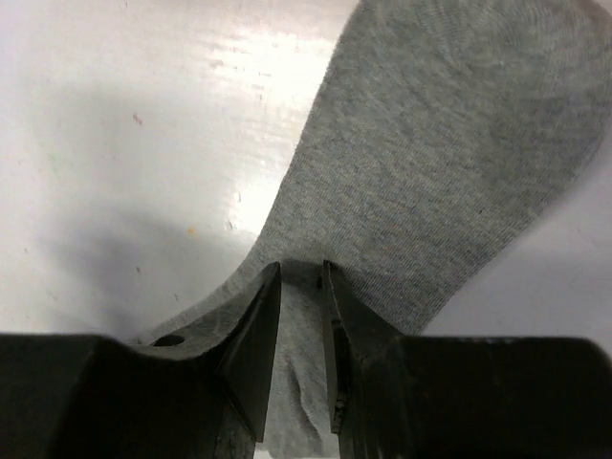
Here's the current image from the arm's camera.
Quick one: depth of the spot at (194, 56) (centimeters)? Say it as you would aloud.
Fifteen centimetres.
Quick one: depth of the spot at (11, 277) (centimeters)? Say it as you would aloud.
Twenty-three centimetres.
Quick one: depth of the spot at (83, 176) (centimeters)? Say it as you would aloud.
Nineteen centimetres.
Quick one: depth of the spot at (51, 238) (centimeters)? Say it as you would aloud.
Twenty-one centimetres.
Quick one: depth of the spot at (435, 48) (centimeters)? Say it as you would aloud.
Eleven centimetres.
